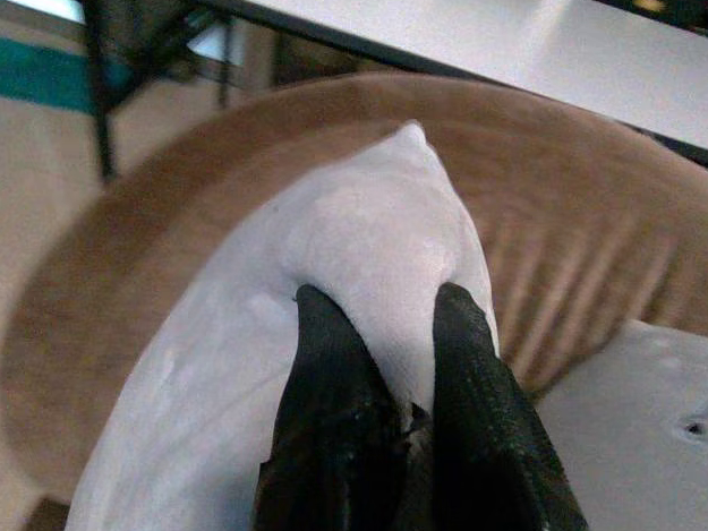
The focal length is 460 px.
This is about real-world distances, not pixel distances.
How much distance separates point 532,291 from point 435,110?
184 millimetres

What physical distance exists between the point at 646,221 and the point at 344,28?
332 millimetres

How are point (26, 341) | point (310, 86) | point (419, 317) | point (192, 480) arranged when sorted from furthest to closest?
point (310, 86) > point (26, 341) > point (192, 480) > point (419, 317)

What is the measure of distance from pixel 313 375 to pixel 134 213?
0.30 meters

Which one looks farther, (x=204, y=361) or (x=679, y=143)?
(x=679, y=143)

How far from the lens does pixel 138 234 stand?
1.044 feet

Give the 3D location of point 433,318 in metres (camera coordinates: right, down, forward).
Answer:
(0.012, 0.008, 0.069)

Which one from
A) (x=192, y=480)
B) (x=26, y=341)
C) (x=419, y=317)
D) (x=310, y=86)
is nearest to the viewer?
(x=419, y=317)

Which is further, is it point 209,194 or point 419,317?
point 209,194

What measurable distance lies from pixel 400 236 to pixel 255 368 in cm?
5.7

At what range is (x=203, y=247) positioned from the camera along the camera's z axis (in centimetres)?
33.4

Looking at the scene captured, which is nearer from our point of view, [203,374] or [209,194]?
[203,374]

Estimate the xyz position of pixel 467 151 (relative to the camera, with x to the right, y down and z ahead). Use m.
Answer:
(0.099, -0.100, 0.400)

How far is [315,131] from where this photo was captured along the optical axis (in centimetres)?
37.5

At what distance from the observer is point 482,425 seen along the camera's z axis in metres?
0.06

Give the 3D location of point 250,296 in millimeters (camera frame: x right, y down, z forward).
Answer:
(-29, 9, 129)

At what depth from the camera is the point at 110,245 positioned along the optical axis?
31.2 centimetres

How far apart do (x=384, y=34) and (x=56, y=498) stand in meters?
0.49

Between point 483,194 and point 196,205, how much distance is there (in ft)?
0.79

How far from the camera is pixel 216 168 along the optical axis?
34.4cm

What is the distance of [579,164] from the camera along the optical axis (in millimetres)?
405

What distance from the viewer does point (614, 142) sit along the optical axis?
0.41 m

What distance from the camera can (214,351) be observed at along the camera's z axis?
0.13 m
